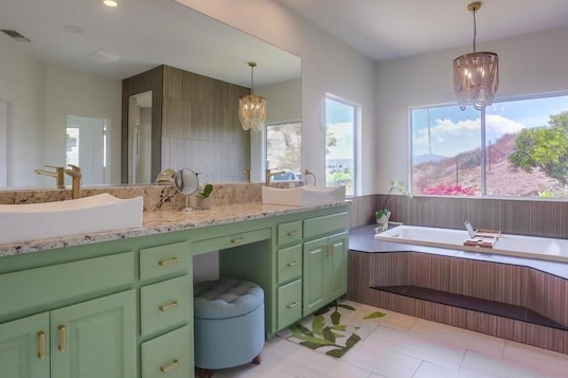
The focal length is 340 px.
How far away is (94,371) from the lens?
140cm

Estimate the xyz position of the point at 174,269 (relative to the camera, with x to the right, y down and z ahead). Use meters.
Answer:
(-0.52, 0.38, 1.65)

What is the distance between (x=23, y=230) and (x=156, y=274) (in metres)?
0.53

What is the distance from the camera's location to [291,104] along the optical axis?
3.07 m

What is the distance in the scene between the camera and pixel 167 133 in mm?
2261

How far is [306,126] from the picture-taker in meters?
3.24

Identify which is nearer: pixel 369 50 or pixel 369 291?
pixel 369 291

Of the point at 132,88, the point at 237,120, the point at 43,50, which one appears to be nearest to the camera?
the point at 43,50

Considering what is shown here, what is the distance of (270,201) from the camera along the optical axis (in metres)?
2.69

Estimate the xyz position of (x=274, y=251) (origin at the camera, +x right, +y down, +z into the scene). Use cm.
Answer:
(-5, 40, 221)

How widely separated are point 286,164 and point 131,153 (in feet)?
4.56

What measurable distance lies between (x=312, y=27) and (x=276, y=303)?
2.59 m

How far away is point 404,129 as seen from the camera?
4313mm

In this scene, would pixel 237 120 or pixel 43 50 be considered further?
pixel 237 120

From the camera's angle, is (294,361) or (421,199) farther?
(421,199)

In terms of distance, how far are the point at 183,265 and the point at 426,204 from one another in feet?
11.0

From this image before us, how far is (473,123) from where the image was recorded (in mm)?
3906

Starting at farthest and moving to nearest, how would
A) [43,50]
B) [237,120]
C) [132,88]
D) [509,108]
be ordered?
[509,108] > [237,120] > [132,88] > [43,50]

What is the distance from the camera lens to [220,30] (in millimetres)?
2447

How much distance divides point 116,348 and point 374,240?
2.49 metres

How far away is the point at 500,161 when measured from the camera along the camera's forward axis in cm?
373

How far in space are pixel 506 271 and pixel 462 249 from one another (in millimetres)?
456

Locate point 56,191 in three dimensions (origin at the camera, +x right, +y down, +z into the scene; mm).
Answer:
(-1156, 8, 1792)
